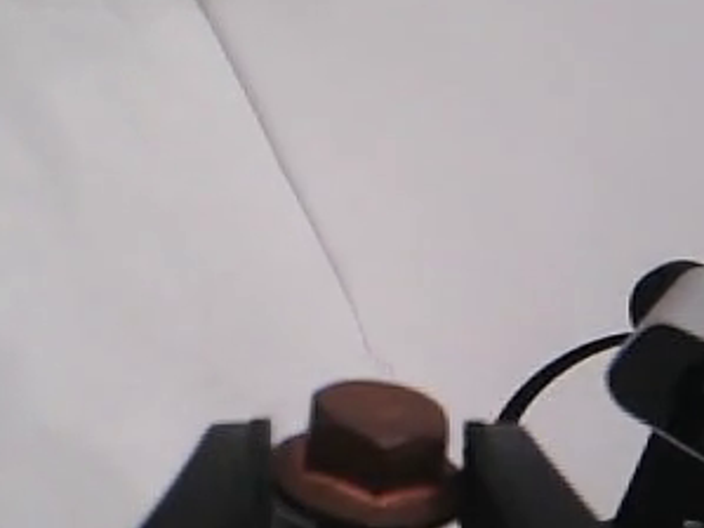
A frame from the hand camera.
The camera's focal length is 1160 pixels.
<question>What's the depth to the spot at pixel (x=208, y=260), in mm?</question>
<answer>The camera is 753 mm from the spot at pixel (x=208, y=260).</answer>
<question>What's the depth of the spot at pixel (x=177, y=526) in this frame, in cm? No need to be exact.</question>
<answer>Close to 9 cm.</answer>
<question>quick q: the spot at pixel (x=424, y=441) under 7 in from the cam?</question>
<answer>Yes.</answer>
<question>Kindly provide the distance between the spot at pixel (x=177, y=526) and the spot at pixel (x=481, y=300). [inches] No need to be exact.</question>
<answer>It's about 29 in.</answer>
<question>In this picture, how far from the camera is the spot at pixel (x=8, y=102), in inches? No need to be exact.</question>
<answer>The spot at pixel (x=8, y=102) sits about 26 in away.</answer>
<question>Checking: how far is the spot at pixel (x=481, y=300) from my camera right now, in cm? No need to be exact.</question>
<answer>It's about 83 cm away.</answer>
